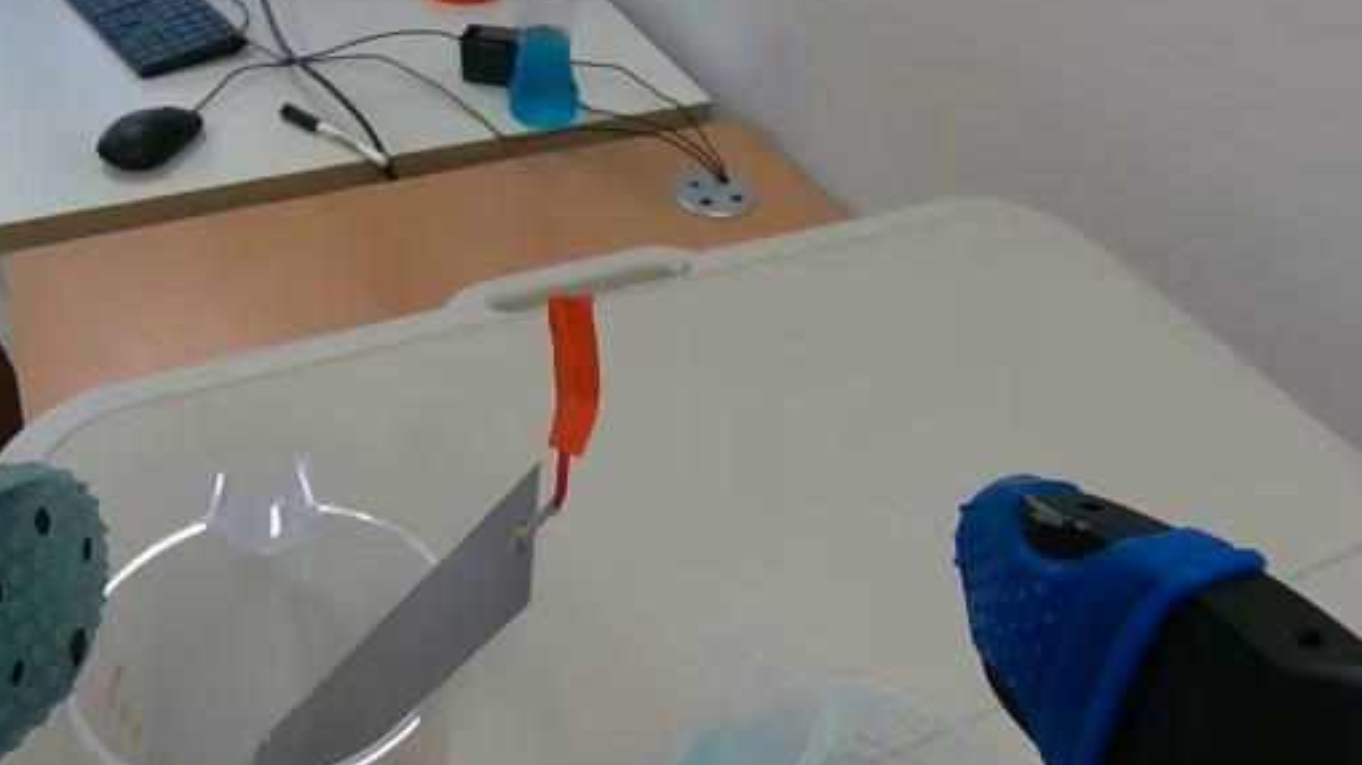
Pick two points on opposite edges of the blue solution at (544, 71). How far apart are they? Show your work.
True size ≈ 8.7 cm
Endpoints: (544, 28), (544, 127)
Size in the image = 127 - 28 = 99 px
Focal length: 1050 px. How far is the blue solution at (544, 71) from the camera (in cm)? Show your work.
Depth = focal length * true size / size in the image = 1050 * 8.7 / 99 = 92.3 cm
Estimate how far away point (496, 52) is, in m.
1.006
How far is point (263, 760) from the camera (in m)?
0.319
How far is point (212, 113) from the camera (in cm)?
95.9
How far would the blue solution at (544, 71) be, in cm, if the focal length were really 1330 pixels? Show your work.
Depth = focal length * true size / size in the image = 1330 * 8.7 / 99 = 116.9 cm
